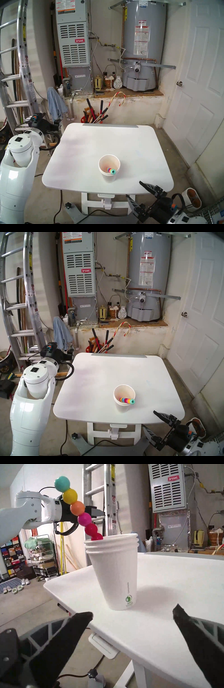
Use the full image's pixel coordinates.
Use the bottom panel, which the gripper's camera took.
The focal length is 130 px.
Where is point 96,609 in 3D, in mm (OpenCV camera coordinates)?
(-29, 62, 244)

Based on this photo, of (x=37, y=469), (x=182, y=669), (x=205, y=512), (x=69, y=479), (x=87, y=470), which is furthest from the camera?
(x=37, y=469)

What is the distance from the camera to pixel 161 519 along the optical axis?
4.798 ft

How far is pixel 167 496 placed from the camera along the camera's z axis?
118.5 centimetres

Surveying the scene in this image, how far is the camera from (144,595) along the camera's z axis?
258 millimetres

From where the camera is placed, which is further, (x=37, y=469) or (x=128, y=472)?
(x=37, y=469)

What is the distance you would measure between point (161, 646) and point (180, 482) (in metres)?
1.458

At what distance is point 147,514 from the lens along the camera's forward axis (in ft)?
5.854

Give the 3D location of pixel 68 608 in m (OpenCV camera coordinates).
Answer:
(-0.095, 0.069, 0.283)

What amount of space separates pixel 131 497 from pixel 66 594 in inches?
61.36

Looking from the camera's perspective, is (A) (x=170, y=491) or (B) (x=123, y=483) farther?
(B) (x=123, y=483)

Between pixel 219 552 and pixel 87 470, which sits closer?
pixel 219 552

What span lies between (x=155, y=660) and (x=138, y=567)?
341 millimetres

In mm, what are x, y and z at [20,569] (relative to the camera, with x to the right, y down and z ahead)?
(-3188, -251, 4472)

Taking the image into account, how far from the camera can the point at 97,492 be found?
1.405m

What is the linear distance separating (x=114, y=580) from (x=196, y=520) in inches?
79.38

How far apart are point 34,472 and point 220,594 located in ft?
12.782

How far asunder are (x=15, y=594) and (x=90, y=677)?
2946mm

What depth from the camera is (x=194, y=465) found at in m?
1.395

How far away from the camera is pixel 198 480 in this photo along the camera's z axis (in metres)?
1.345

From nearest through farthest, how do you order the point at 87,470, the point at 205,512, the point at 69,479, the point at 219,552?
the point at 219,552, the point at 87,470, the point at 205,512, the point at 69,479

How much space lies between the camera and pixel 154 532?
59.78 inches

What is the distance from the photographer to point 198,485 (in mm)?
1452
